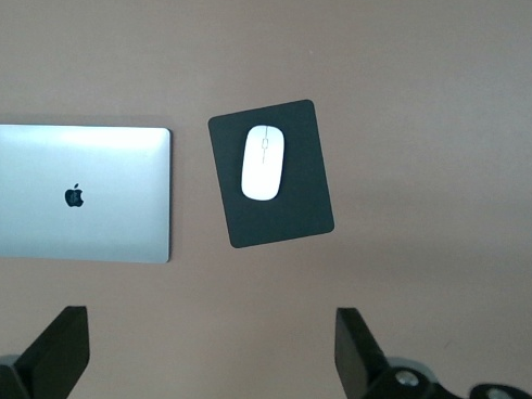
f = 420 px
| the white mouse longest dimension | 0.112 meters. |
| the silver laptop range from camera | 0.655 meters. |
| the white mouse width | 0.056 meters. |
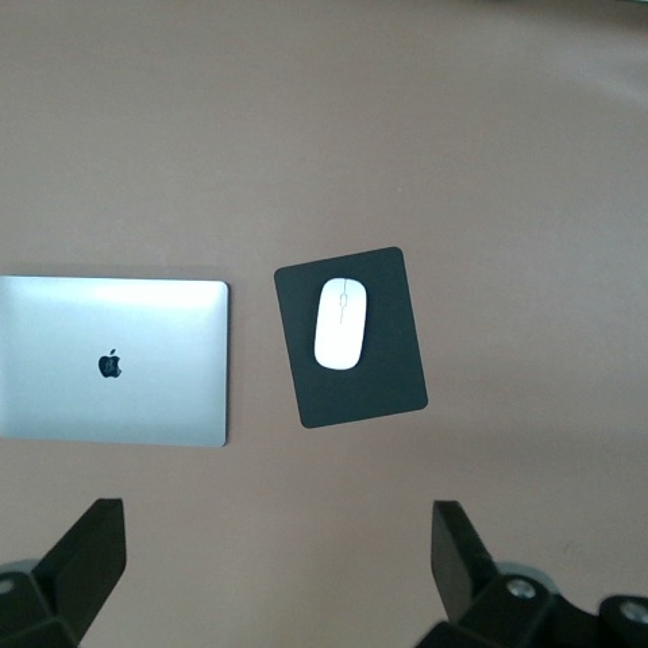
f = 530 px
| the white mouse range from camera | 0.637 meters. |
